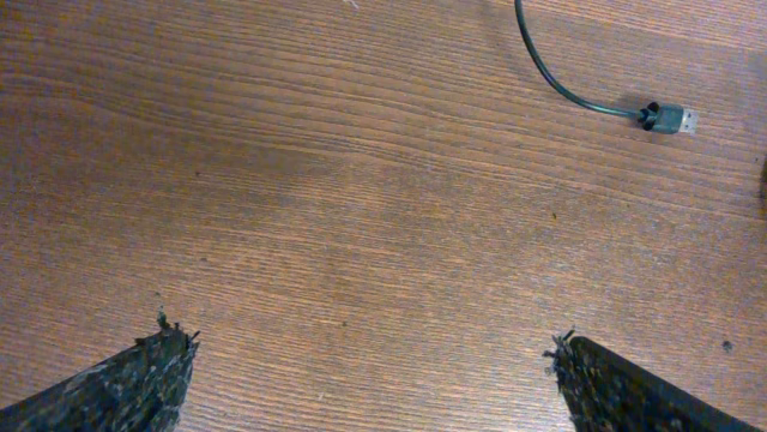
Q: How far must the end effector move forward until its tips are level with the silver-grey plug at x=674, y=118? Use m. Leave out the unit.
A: 0.139
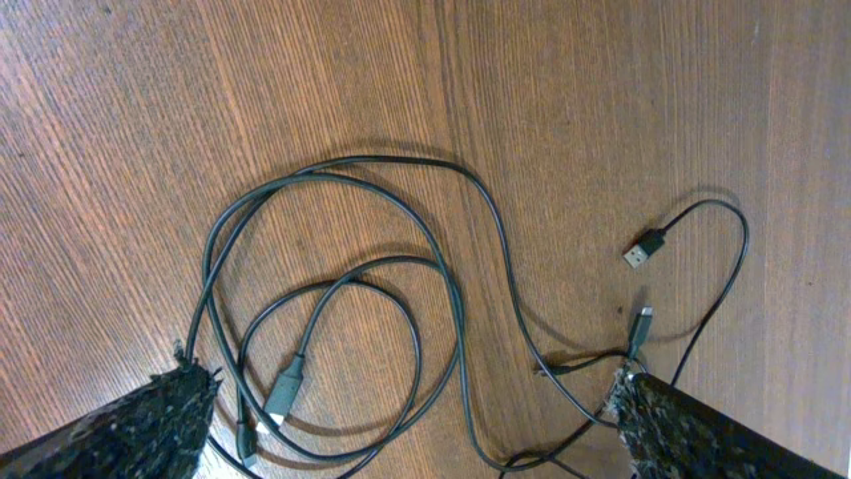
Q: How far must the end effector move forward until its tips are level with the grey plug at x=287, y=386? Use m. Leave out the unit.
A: 0.108
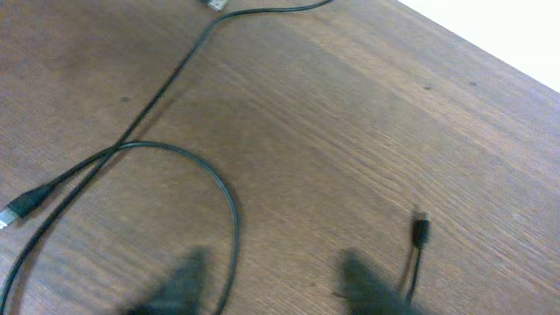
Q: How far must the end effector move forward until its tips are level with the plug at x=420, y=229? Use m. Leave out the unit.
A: 0.098
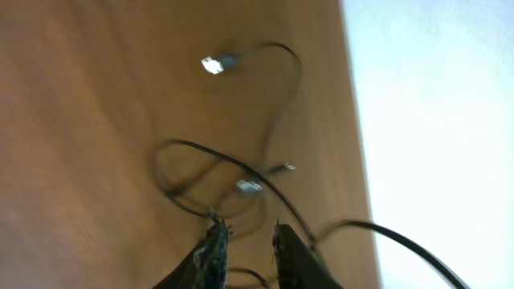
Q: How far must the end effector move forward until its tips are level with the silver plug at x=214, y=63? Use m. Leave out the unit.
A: 0.252
